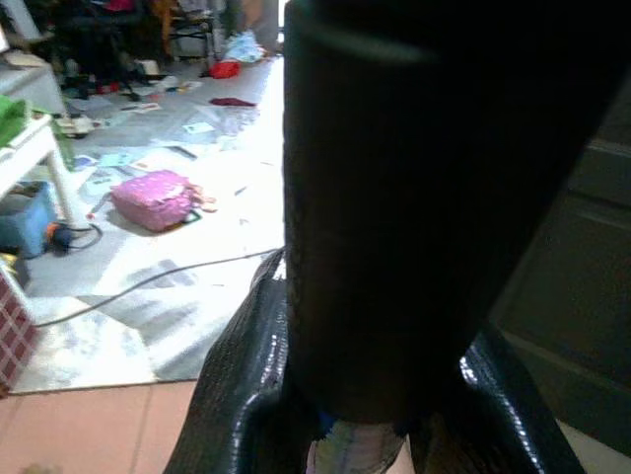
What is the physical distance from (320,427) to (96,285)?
1.286m

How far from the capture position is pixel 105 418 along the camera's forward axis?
2.829ft

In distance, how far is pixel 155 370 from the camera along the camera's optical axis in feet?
3.131

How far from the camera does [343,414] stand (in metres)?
0.063

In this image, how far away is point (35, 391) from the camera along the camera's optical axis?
2.972 feet

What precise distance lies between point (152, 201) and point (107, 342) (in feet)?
1.581

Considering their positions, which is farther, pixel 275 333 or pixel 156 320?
pixel 156 320

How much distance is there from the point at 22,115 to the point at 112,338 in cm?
65.4

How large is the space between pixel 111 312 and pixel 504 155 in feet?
3.988

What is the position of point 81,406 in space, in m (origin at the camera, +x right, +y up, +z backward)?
(-0.517, -0.388, -0.882)

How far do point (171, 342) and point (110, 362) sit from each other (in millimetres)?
143

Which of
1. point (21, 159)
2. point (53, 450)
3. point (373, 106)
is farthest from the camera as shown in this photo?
point (21, 159)

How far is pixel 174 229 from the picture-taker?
4.581ft

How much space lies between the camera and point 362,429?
0.067m

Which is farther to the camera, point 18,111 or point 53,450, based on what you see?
point 18,111

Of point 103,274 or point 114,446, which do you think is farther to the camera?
point 103,274

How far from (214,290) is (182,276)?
120 millimetres

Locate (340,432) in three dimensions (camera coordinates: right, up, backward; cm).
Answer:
(0.4, -3.5, -6.9)

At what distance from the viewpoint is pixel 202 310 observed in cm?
110.1

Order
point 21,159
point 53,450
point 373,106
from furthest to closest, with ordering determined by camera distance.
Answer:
point 21,159 → point 53,450 → point 373,106

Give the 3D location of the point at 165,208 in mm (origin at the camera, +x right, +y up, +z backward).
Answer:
(-502, 74, -1338)

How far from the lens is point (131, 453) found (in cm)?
81.1

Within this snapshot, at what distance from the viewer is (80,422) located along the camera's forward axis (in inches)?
33.68
